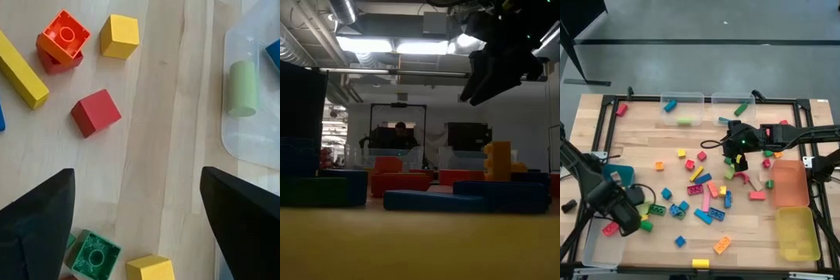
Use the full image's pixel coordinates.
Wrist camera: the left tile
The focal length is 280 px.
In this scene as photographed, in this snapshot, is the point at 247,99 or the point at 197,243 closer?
the point at 197,243

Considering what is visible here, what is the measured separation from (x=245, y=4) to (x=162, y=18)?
0.515 feet

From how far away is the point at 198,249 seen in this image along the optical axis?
0.29 meters

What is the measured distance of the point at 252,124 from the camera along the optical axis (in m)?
0.36

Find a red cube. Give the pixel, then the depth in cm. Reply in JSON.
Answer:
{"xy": [95, 113], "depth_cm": 23.8}

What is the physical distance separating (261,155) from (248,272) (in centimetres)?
30.0

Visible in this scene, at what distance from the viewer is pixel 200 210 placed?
0.30m

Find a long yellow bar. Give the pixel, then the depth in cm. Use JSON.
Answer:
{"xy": [13, 65], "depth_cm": 22.0}

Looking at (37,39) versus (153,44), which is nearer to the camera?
(37,39)

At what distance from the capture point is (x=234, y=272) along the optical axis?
0.09 m

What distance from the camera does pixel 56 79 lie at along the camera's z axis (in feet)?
0.85

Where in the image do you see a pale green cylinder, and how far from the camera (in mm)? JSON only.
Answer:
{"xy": [243, 88], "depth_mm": 327}

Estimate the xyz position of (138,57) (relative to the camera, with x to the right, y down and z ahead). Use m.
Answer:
(-0.002, -0.092, 0.309)

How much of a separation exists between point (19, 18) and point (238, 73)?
9.73 inches

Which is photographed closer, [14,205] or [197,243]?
[14,205]

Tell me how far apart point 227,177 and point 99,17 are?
260 millimetres

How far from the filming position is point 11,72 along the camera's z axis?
8.74 inches

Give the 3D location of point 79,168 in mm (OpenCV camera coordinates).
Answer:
(-56, 26, 250)

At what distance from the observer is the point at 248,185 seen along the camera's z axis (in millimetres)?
90

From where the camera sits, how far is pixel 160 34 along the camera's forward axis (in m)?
0.33
